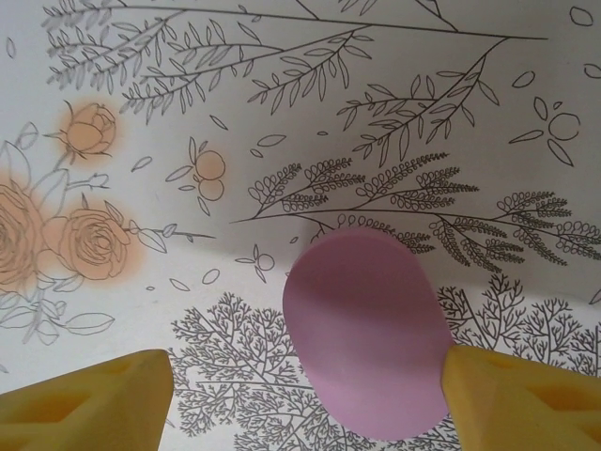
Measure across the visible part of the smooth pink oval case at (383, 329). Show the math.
Real size ≈ 4.0 cm
Endpoints: (301, 365), (439, 306)
Size in the image = √((439 − 301)² + (365 − 306)²) = 150 px
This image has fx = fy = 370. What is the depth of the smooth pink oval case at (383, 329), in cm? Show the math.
Distance = focal length × real size ÷ size in the image = 370 × 4.0 ÷ 150 = 9.9 cm
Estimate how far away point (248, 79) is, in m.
0.115
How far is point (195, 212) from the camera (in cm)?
12.4
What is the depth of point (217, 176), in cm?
12.1
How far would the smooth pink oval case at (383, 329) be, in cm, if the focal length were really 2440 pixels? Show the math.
Distance = focal length × real size ÷ size in the image = 2440 × 4.0 ÷ 150 = 65.1 cm
